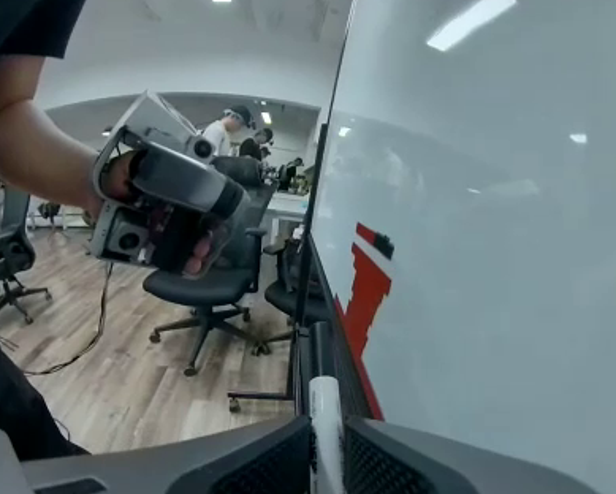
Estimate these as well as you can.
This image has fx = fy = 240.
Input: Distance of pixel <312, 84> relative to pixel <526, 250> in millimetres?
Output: around 4103 millimeters
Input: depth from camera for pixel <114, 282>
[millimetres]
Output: around 1949 millimeters
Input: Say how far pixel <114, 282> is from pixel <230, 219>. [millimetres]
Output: around 2534 millimeters
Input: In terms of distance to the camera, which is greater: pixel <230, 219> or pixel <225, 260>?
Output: pixel <225, 260>
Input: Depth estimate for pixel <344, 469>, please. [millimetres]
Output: around 76 millimeters
